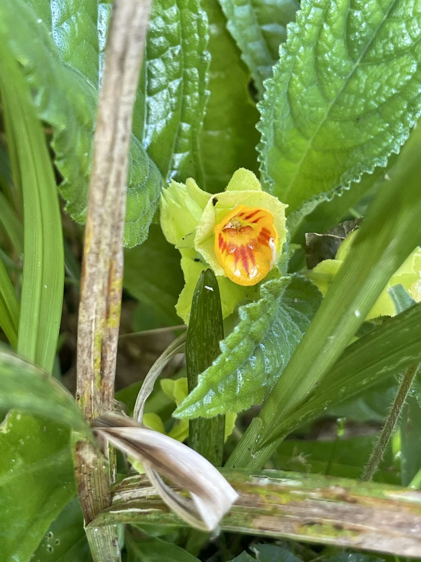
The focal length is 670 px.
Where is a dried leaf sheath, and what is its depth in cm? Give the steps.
Location: (172, 467)
Edge pixels: (102, 415), (225, 512)
Apparent span = √((225 - 102)² + (512 - 415)²) = 157 px
True span ≈ 3.0 cm
Distance from the camera = focal length × true span / apparent span = 670 × 3.0 / 157 = 12.8 cm
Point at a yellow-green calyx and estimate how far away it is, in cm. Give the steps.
Location: (223, 235)
Edge pixels: (216, 194), (232, 311)
Apparent span = √((232 - 216)² + (311 - 194)²) = 118 px
True span ≈ 2.9 cm
Distance from the camera = focal length × true span / apparent span = 670 × 2.9 / 118 = 16.5 cm
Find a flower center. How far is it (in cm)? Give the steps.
Location: (246, 244)
Edge pixels: (244, 284), (248, 207)
Apparent span = √((248 - 244)² + (284 - 207)²) = 77 px
True span ≈ 1.9 cm
Distance from the camera = focal length × true span / apparent span = 670 × 1.9 / 77 = 16.5 cm
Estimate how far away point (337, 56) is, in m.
0.18
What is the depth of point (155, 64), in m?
0.18
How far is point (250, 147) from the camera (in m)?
0.22
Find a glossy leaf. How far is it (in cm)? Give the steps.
Location: (255, 349)
Edge pixels: (195, 416), (309, 281)
Apparent span = √((309 - 195)² + (416 - 281)²) = 177 px
True span ≈ 3.8 cm
Distance from the camera = focal length × true span / apparent span = 670 × 3.8 / 177 = 14.4 cm
